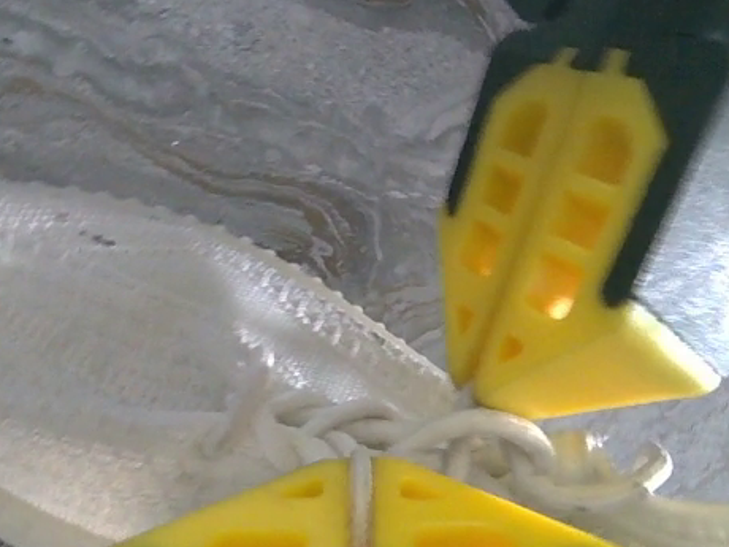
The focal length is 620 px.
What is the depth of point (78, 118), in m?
0.200
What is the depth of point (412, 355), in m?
0.179
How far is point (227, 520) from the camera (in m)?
0.071
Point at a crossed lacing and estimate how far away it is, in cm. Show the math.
Pixel: (560, 473)
Edge pixels: (235, 404), (656, 490)
Apparent size = √((656 − 235)² + (490 − 404)²) = 430 px
True size ≈ 9.5 cm
Depth = focal length × true size / apparent size = 620 × 9.5 / 430 = 13.7 cm
